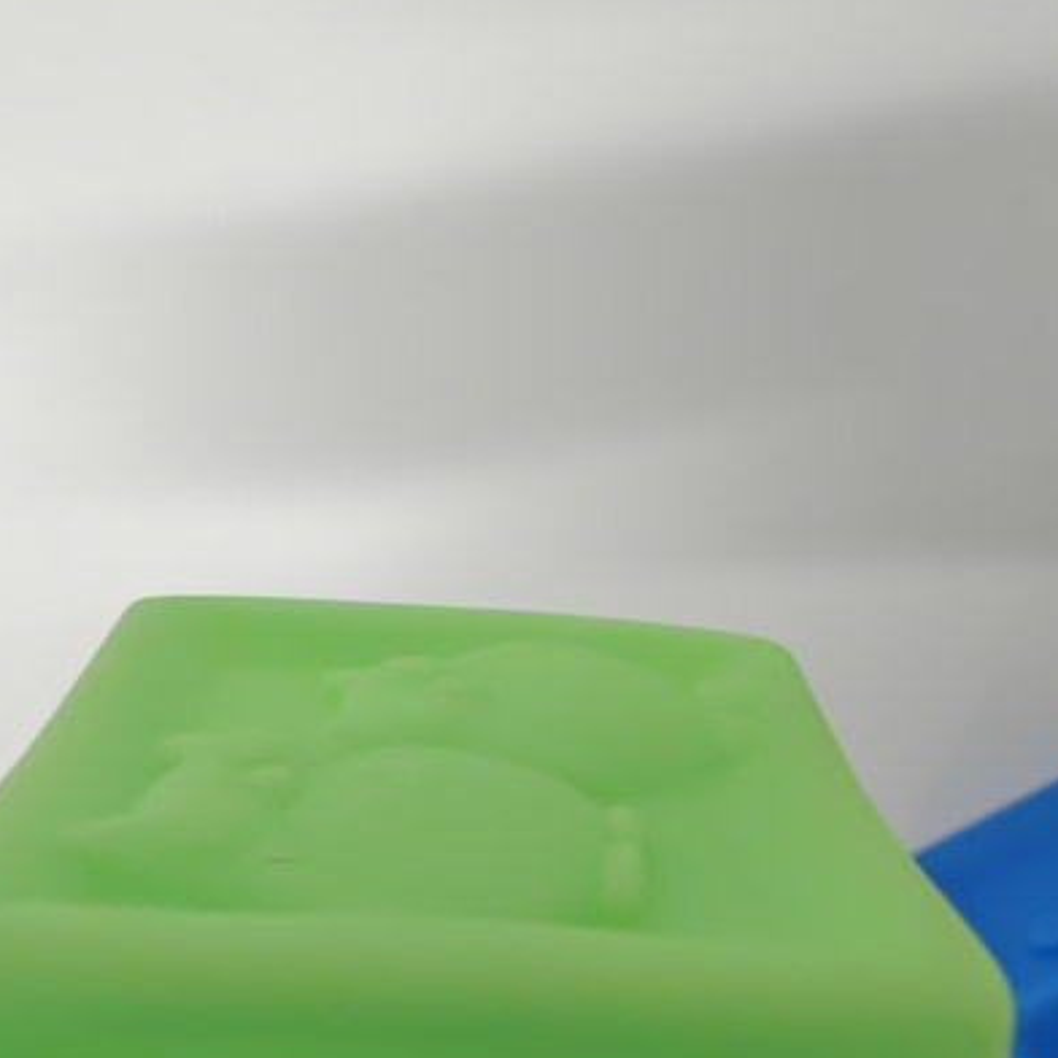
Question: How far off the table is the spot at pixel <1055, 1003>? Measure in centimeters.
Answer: ~4.9 centimeters

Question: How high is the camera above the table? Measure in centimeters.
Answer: ~23.9 centimeters

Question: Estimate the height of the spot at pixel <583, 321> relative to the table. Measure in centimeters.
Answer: ~0.0 centimeters

